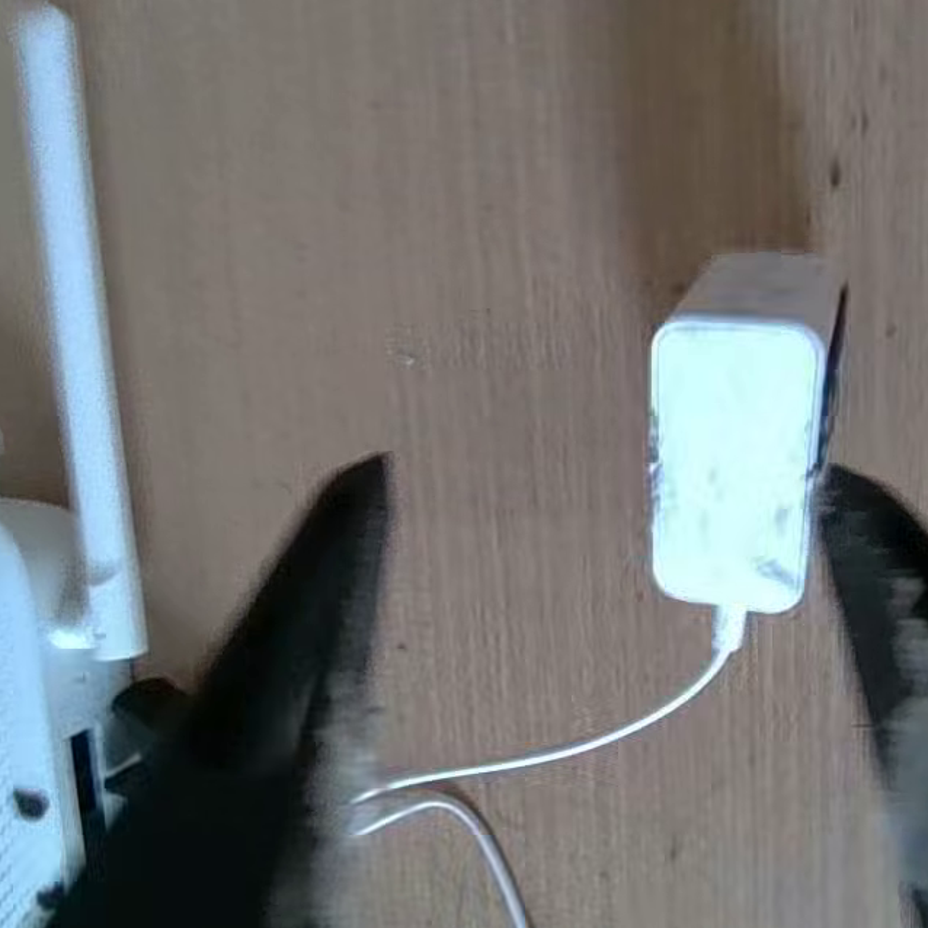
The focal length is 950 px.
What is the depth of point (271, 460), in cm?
26.0
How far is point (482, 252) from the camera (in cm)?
22.6
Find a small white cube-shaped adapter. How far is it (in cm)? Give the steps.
Location: (741, 341)
Edge pixels: (652, 418), (820, 437)
Apparent span = √((820 - 652)² + (437 - 418)²) = 169 px
Physical span ≈ 2.7 cm
Distance = focal length × physical span / apparent span = 950 × 2.7 / 169 = 15.2 cm
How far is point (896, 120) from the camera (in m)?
0.189
